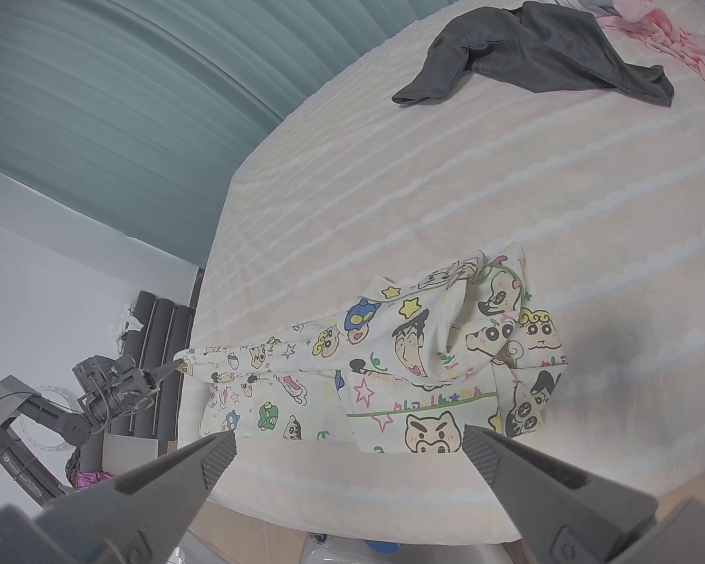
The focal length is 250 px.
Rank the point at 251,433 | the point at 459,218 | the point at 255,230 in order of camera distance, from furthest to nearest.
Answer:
1. the point at 255,230
2. the point at 251,433
3. the point at 459,218

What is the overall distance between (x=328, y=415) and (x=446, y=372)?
0.165m

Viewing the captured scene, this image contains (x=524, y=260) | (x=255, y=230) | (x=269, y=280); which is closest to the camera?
(x=524, y=260)

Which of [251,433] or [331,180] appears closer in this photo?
[251,433]

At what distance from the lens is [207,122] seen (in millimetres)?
1278

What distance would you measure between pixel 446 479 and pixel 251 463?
0.319m

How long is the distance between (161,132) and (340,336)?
6.203ft

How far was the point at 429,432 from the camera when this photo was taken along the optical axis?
17.4cm

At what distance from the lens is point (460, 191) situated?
11.93 inches

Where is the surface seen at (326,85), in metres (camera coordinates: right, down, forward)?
(-0.107, -0.892, 0.956)

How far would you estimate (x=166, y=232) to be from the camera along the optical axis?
1.916 metres

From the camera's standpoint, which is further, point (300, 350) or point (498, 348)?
point (300, 350)

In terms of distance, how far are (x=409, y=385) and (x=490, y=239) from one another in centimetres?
18.0

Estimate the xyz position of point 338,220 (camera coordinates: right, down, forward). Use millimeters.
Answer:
(-25, -110, 438)

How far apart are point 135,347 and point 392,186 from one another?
7.272 feet

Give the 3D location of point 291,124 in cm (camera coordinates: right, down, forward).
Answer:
(-25.4, -68.7, 96.4)

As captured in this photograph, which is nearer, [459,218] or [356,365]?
[356,365]

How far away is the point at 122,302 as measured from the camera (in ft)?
5.354

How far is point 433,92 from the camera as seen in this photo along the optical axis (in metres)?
0.394

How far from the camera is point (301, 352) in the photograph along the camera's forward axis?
0.309 metres

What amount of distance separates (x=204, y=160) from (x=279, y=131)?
0.840 m

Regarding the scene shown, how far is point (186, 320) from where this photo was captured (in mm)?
1976

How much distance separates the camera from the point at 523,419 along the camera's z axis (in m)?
0.140
